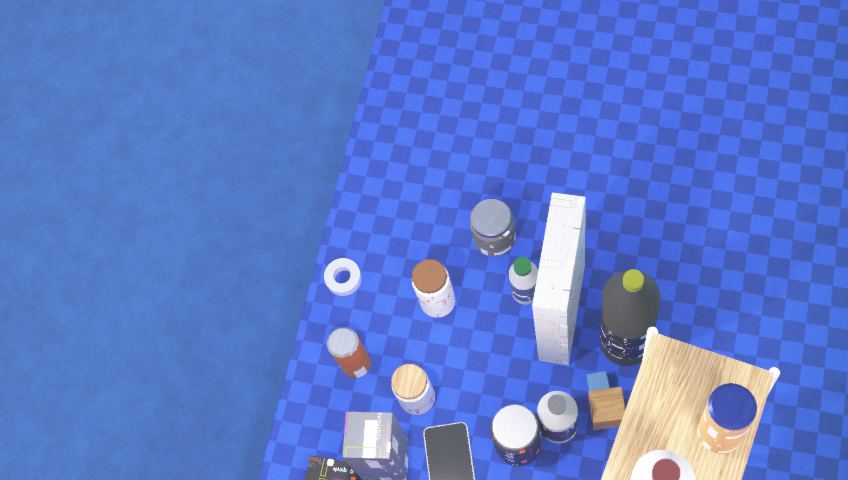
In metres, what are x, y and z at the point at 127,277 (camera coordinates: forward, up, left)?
(3.094, -0.099, 0.781)

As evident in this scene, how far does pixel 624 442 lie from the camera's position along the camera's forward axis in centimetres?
142.6

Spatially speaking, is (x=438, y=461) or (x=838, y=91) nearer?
(x=438, y=461)

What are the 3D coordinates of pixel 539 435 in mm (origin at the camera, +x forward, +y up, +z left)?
(1866, -311, -183)

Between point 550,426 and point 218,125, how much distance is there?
1.68 m

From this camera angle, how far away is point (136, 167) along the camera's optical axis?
321.6 cm

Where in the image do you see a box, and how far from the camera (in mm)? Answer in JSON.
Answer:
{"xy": [560, 278], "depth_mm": 1760}

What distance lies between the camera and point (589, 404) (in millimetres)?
1977

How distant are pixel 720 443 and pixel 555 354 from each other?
62.2 cm

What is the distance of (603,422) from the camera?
1918mm

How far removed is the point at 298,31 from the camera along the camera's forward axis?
10.880ft

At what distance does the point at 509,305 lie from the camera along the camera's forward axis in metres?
2.06

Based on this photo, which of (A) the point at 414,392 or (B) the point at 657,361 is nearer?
(B) the point at 657,361

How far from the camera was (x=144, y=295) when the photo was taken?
10.065ft

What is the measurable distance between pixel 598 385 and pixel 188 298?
142.0cm

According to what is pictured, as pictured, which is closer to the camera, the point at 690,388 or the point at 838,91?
the point at 690,388

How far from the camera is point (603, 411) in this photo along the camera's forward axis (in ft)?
6.29

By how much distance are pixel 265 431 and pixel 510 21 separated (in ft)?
4.00

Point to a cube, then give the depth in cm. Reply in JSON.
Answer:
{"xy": [606, 407], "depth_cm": 191.9}
